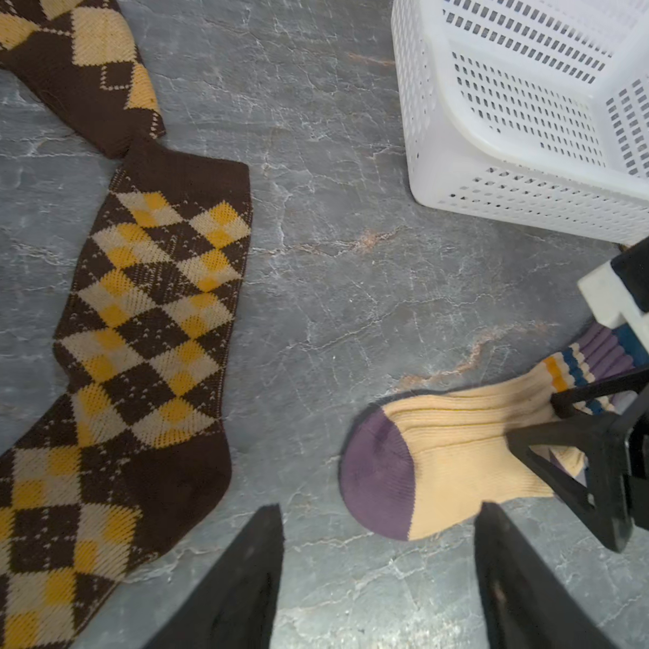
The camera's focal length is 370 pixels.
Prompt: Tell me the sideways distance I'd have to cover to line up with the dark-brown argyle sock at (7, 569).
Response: 14.8 centimetres left.

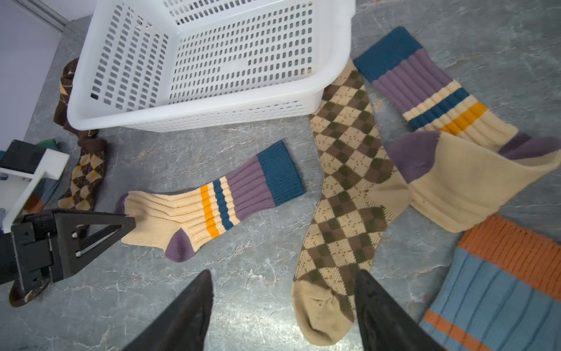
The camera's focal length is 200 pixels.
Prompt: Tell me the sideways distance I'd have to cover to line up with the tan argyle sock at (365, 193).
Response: 9.0 centimetres right.

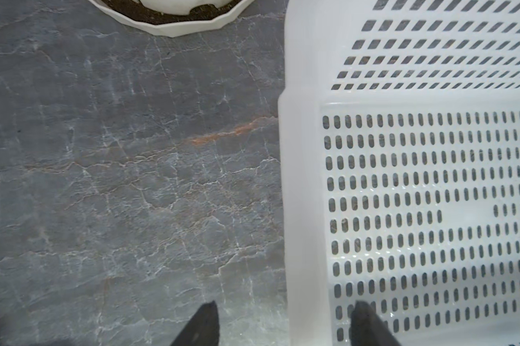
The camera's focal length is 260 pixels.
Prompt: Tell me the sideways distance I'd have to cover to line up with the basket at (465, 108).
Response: 15.9 centimetres right.

